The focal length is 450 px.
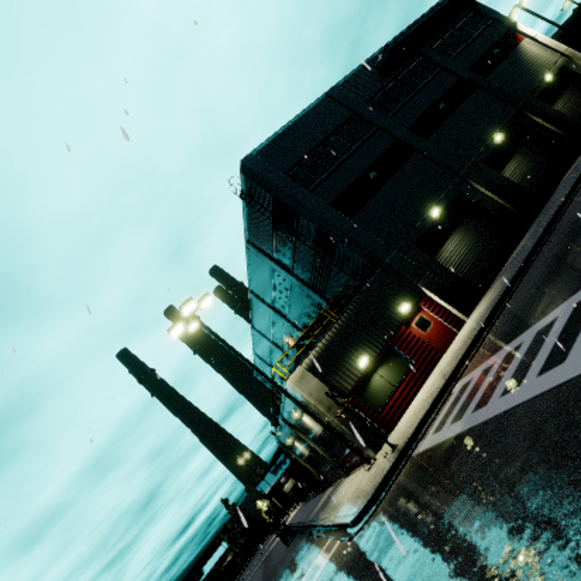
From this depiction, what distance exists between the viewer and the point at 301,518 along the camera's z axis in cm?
3786

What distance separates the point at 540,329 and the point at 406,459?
591cm

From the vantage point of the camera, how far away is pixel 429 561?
6492mm

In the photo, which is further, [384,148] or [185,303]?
[384,148]

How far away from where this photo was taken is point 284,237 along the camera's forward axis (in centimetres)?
2910

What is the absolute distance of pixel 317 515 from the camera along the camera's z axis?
25.0m

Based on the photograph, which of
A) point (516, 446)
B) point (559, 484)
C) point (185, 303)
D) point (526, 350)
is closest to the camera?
point (559, 484)

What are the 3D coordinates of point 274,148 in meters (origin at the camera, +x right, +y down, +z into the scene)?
(-0.87, -8.34, 26.37)

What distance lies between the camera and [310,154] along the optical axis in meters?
26.3

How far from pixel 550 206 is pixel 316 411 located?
15.2 meters

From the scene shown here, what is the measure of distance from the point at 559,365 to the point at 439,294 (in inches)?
617

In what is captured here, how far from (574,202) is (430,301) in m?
7.68

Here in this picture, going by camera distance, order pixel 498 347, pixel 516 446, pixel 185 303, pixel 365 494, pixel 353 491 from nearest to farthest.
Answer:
pixel 516 446 < pixel 498 347 < pixel 365 494 < pixel 353 491 < pixel 185 303

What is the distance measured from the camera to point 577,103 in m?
30.3

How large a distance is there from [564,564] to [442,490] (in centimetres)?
474

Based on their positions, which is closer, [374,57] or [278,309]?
[374,57]

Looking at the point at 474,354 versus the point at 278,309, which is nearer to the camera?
the point at 474,354

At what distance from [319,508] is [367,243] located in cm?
1622

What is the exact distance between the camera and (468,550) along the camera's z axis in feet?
18.2

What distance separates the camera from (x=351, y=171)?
25.9 meters

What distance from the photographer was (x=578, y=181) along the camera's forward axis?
19.1 metres

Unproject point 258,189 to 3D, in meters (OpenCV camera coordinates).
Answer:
(-1.80, -6.00, 26.73)

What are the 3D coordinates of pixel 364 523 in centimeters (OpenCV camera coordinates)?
(210, 648, 1258)
